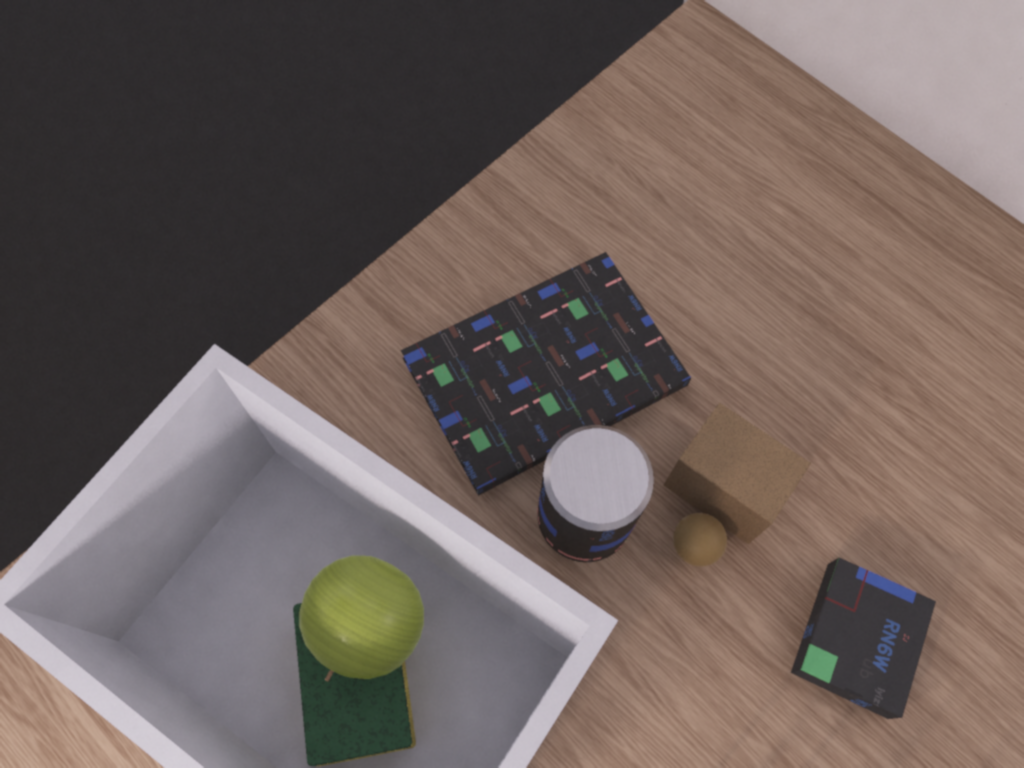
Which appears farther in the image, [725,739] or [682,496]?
[682,496]

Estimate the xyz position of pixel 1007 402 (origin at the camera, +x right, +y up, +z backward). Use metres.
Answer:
(0.410, -0.015, -0.749)

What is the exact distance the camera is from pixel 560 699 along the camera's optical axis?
1.616 ft

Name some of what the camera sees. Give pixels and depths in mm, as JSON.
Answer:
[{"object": "box", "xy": [864, 638], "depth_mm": 648}, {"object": "book", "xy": [543, 370], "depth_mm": 736}]

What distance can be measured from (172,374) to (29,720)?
0.85 meters

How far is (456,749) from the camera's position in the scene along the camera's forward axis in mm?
637

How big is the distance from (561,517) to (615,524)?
0.04 metres

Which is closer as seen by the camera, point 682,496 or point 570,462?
point 570,462

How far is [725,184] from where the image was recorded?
828 mm

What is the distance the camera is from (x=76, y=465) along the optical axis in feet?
4.50

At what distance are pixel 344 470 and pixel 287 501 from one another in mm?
139

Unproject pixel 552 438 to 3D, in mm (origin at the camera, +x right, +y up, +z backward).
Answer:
(32, -43, -713)

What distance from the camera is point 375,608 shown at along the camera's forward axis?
0.55 metres

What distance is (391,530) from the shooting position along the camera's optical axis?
0.68 meters

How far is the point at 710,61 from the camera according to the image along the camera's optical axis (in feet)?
2.90

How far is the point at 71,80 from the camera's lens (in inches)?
65.06

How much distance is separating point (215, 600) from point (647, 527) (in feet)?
1.09

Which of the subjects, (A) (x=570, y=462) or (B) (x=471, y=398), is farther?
(B) (x=471, y=398)
